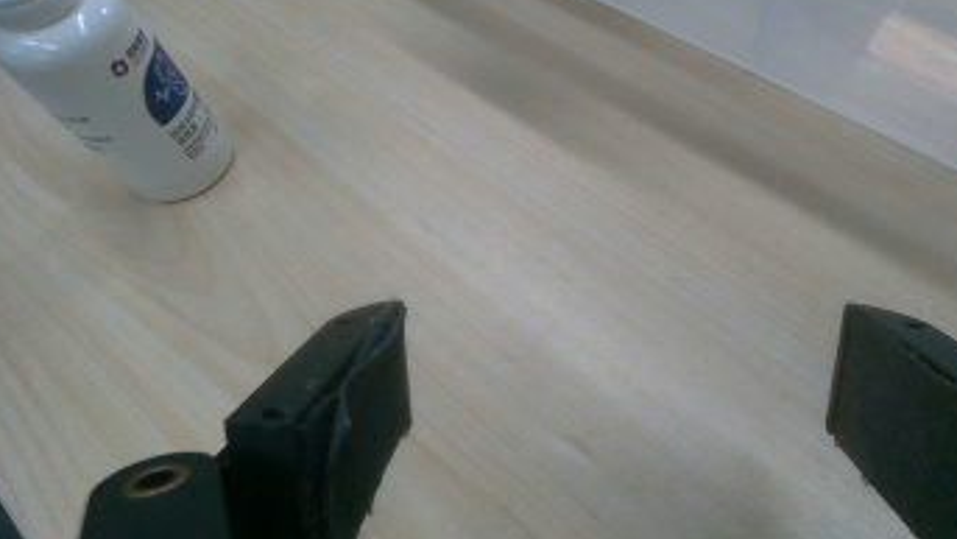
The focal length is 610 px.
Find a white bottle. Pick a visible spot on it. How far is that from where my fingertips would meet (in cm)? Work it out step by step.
Where the fingertips would meet: pixel (610, 331), depth ≈ 11.2 cm
White bottle: pixel (115, 79), depth ≈ 14.2 cm
Forward = object depth − fingertip depth = 14.2 − 11.2 = 3.0 cm
Right of the fingertips ≈ -11.4 cm
Down from the fingertips ≈ -5.7 cm
Straight-line distance = √(forward² + right² + down²) = √(3.0² + (-11.4)² + (-5.7)²) = 13.1 cm
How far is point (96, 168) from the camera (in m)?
0.181
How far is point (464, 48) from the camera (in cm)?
19.6
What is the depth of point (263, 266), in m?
0.160
